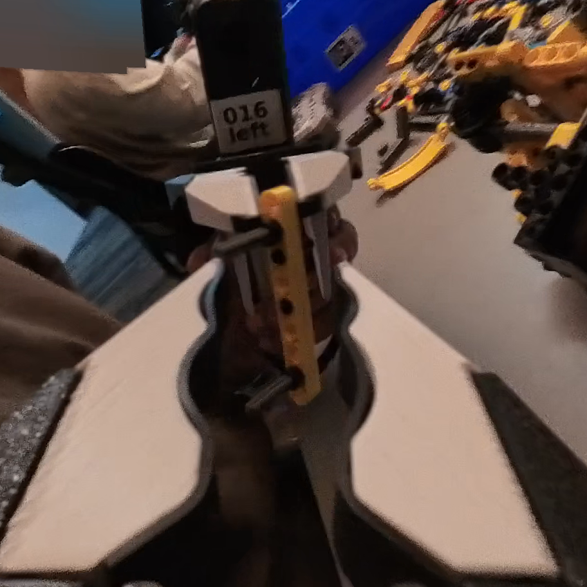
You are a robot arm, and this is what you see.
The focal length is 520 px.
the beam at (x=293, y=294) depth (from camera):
0.157 m
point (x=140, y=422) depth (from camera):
0.082 m
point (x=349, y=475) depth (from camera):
0.074 m
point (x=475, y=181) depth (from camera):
0.352 m
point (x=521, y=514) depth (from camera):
0.069 m
